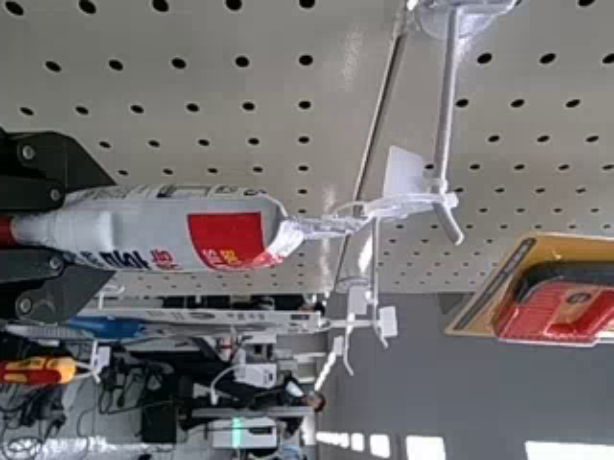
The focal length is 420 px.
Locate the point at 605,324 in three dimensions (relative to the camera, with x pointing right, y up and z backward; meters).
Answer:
(0.199, -0.064, -0.282)

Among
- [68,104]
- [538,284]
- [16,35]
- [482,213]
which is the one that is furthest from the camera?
[482,213]

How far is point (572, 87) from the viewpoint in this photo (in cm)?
20.9

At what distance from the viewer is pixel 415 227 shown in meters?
0.351

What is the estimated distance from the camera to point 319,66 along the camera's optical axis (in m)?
0.193

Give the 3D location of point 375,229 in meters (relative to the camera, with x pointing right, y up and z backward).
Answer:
(0.055, 0.001, -0.343)

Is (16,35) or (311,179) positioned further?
(311,179)

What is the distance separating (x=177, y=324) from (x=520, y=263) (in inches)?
8.69

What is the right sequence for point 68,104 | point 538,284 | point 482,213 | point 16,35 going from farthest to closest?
1. point 482,213
2. point 538,284
3. point 68,104
4. point 16,35

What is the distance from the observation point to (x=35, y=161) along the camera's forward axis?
0.373 ft

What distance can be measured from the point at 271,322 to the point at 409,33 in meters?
0.190

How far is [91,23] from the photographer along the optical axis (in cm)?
16.8

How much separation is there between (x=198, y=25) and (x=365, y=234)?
0.227 meters

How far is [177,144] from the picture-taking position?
0.792 ft

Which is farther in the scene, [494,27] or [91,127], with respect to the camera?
[91,127]

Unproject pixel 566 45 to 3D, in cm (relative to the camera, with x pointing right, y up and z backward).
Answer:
(11.4, 8.2, -18.5)

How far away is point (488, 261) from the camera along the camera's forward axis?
41.7 centimetres

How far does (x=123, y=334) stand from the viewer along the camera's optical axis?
0.275 meters

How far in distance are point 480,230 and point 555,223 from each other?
0.188 feet

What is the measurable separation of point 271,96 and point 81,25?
3.47 inches

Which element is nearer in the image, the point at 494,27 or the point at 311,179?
the point at 494,27

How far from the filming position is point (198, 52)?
183 millimetres

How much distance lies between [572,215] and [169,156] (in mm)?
306
